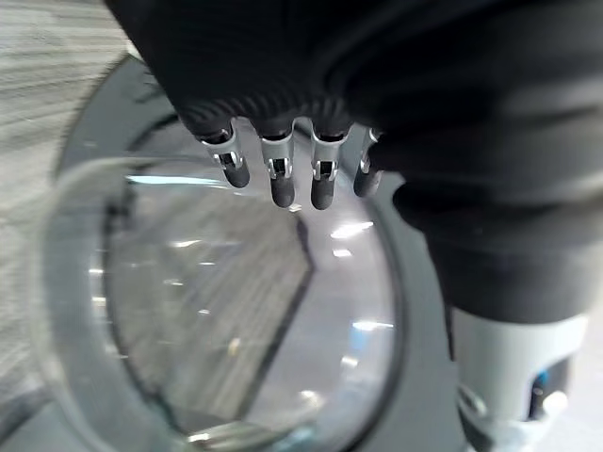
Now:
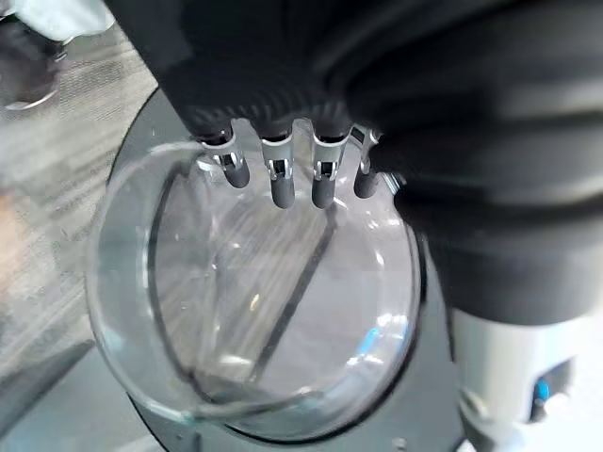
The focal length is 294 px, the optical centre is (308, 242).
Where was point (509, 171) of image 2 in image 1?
on the gripper
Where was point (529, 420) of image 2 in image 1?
on the gripper
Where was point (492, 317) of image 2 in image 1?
on the gripper
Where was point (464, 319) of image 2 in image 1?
on the gripper
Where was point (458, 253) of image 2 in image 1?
on the gripper
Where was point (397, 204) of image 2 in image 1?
on the gripper
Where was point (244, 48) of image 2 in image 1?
on the gripper
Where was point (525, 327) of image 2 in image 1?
on the gripper
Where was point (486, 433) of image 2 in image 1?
on the gripper
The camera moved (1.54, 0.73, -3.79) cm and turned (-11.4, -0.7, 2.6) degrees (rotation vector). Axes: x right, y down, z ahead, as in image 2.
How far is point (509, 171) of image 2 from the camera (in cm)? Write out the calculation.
In image 1: it moves with the camera, so can't triangulate
Estimated depth ≈ 4.9 cm
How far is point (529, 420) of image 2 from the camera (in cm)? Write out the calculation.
In image 1: it moves with the camera, so can't triangulate
Estimated depth ≈ 7.1 cm
